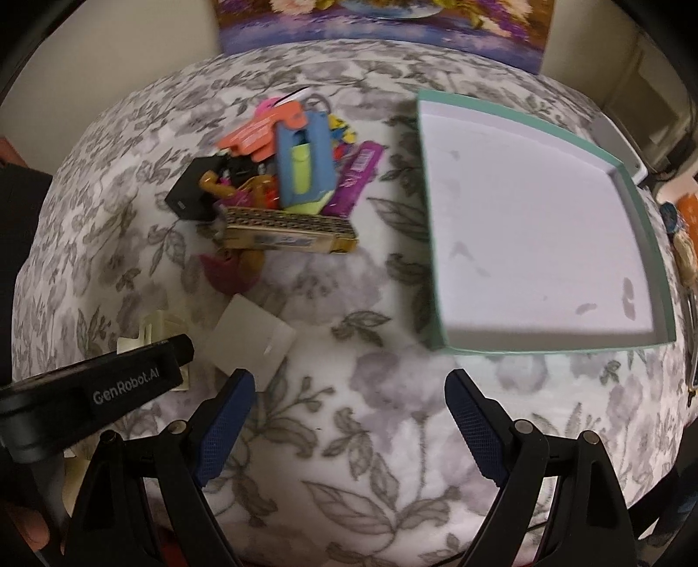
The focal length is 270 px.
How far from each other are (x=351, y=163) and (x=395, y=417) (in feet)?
0.59

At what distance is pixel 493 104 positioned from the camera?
0.18 m

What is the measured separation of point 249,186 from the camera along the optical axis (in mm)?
161

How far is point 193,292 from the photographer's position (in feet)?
0.57

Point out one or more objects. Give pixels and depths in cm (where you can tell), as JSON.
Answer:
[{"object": "white card", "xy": [248, 338], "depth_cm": 13.7}, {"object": "teal tray", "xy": [651, 244]}]

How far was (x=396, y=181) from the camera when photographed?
191 millimetres

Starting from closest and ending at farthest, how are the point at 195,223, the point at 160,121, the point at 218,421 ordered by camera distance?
the point at 218,421
the point at 195,223
the point at 160,121

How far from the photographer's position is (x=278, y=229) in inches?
5.53

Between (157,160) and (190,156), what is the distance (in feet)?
0.20

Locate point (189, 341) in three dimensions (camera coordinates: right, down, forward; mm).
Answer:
(-101, 27, 149)

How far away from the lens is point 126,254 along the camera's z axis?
0.19 meters

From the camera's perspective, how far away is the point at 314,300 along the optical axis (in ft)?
0.55

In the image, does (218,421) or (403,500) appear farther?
(403,500)

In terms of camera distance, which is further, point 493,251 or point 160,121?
point 160,121

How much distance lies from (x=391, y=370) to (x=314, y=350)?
4.7 centimetres

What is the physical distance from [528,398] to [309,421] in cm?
14.3

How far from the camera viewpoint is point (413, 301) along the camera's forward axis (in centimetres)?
16.4

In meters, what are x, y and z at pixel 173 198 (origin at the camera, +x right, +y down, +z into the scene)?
(-0.136, -0.080, 0.167)
